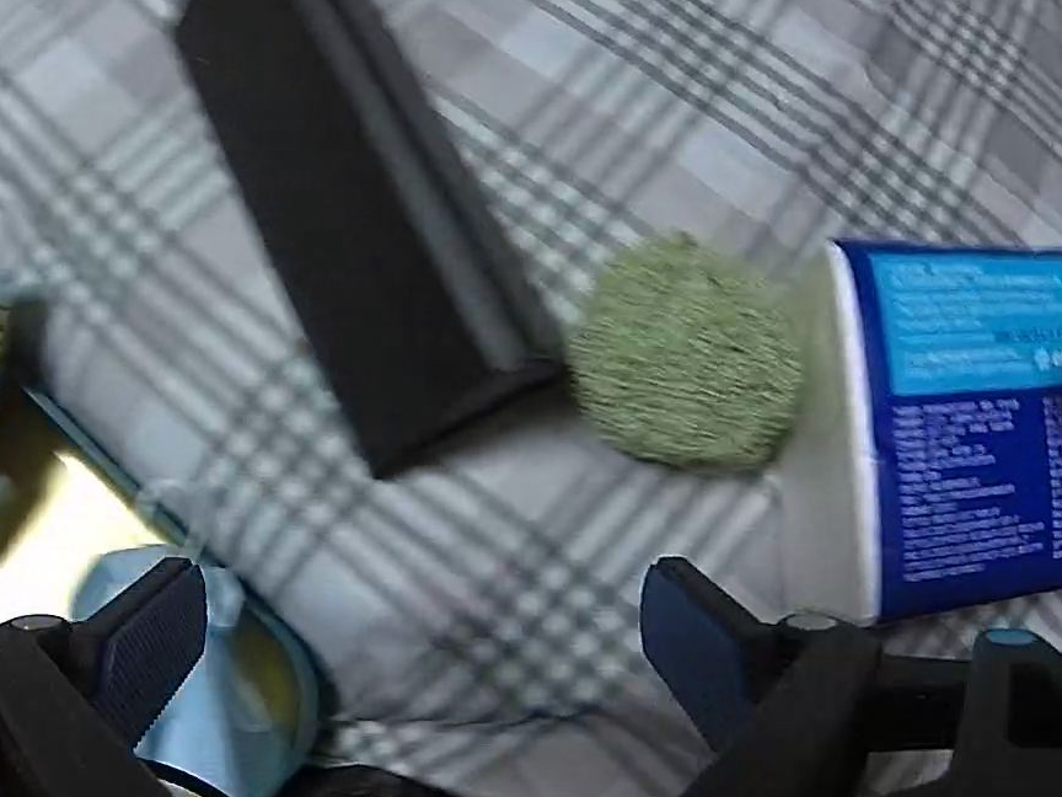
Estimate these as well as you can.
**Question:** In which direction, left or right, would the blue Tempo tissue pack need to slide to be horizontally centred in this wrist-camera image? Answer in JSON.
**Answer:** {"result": "left"}

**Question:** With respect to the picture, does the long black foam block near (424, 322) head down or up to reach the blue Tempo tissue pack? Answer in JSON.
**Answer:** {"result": "down"}

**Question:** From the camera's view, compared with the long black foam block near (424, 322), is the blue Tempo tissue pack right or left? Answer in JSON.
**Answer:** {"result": "right"}

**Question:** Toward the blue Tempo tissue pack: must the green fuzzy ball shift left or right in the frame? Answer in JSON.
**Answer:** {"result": "right"}

